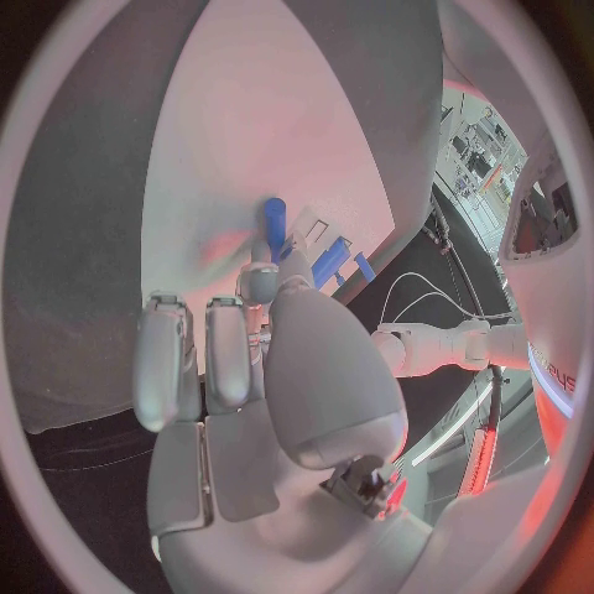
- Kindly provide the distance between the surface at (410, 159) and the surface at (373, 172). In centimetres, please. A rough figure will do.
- 8 cm
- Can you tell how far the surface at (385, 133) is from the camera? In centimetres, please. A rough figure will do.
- 10 cm
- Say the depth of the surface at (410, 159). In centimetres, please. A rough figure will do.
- 15 cm
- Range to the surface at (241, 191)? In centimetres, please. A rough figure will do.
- 9 cm
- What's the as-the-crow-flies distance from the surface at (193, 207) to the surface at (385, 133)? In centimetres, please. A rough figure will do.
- 16 cm
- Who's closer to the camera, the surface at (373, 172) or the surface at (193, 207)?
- the surface at (193, 207)
